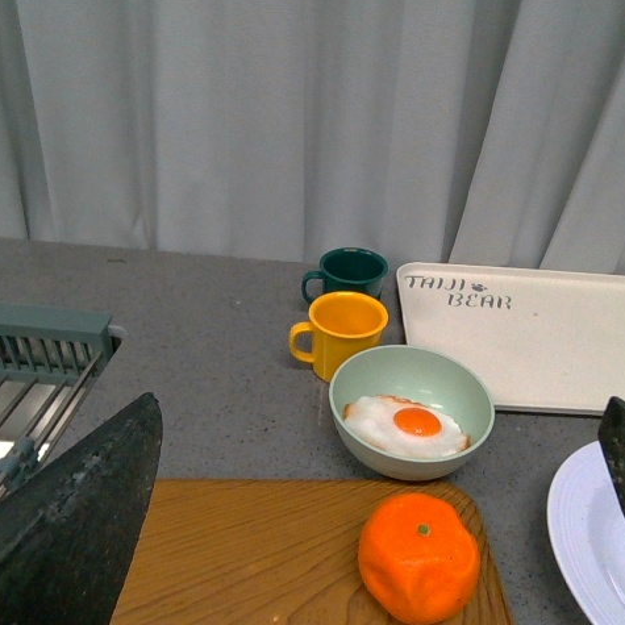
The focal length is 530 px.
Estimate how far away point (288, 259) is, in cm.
73.0
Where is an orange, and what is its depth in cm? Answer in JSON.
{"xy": [417, 551], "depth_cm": 30.6}
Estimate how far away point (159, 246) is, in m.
0.73
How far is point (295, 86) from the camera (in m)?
0.59
